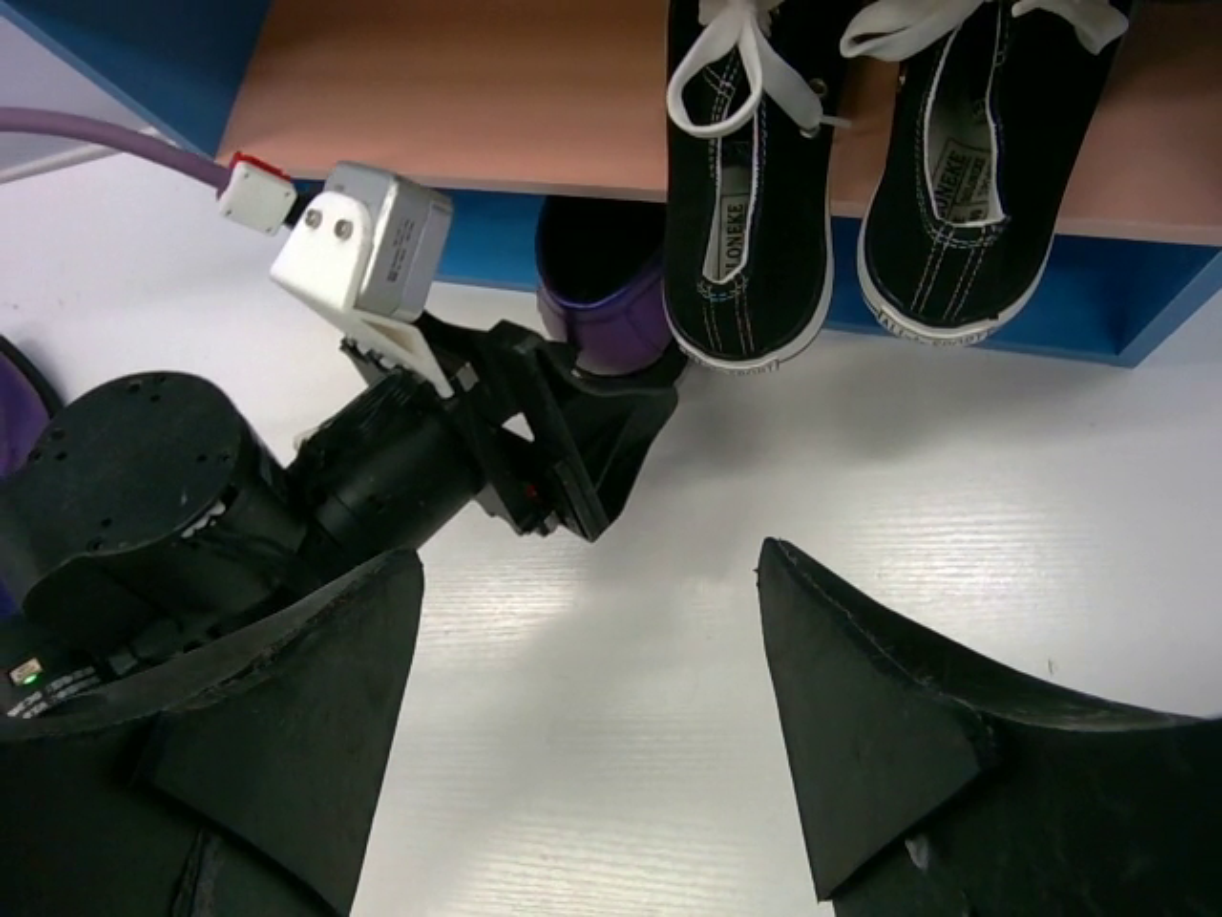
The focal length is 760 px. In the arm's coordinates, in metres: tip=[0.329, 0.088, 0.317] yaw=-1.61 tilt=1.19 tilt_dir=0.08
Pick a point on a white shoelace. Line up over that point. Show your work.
White shoelace: pixel (892, 29)
Going straight down, the gripper lands at: (763, 648)
Gap right in the picture ≈ 0.080 m
Gap up in the picture ≈ 0.166 m
Picture right, in the arm's axes = (cos(yaw), sin(yaw)) = (cos(-1.61), sin(-1.61)) = (-0.039, -0.999)
Picture up, in the arm's axes = (-sin(yaw), cos(yaw)) = (0.999, -0.039)
Move = gap right × picture right + gap up × picture up = 0.080 × (-0.039, -0.999) + 0.166 × (0.999, -0.039) = (0.163, -0.086) m
Goal = tip + move = (0.329, 0.088) + (0.163, -0.086) = (0.492, 0.002) m
Distance to move = √(0.163² + (-0.086)²) = 0.184 m
Lined up before moving (within 0.02 m)? 0.184 ≥ 0.02, so no
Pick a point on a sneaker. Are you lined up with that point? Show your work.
Sneaker: pixel (757, 67)
Going straight down, the gripper lands at: (763, 648)
Gap right in the picture ≈ 0.039 m
Gap up in the picture ≈ 0.163 m
Picture right, in the arm's axes = (cos(yaw), sin(yaw)) = (cos(-1.61), sin(-1.61)) = (-0.039, -0.999)
Picture up, in the arm's axes = (-sin(yaw), cos(yaw)) = (0.999, -0.039)
Move = gap right × picture right + gap up × picture up = 0.039 × (-0.039, -0.999) + 0.163 × (0.999, -0.039) = (0.161, -0.045) m
Goal = tip + move = (0.329, 0.088) + (0.161, -0.045) = (0.490, 0.043) m
Distance to move = √(0.161² + (-0.045)²) = 0.167 m
Lined up (within 0.02 m)? 0.167 ≥ 0.02, so no
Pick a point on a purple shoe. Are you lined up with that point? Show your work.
Purple shoe: pixel (596, 247)
Going straight down, the gripper lands at: (763, 648)
Gap right in the picture ≈ -0.053 m
Gap up in the picture ≈ 0.187 m
Picture right, in the arm's axes = (cos(yaw), sin(yaw)) = (cos(-1.61), sin(-1.61)) = (-0.039, -0.999)
Picture up, in the arm's axes = (-sin(yaw), cos(yaw)) = (0.999, -0.039)
Move = gap right × picture right + gap up × picture up = -0.053 × (-0.039, -0.999) + 0.187 × (0.999, -0.039) = (0.189, 0.046) m
Goal = tip + move = (0.329, 0.088) + (0.189, 0.046) = (0.518, 0.134) m
Distance to move = √(0.189² + 0.046²) = 0.195 m
Lined up (within 0.02 m)? 0.195 ≥ 0.02, so no
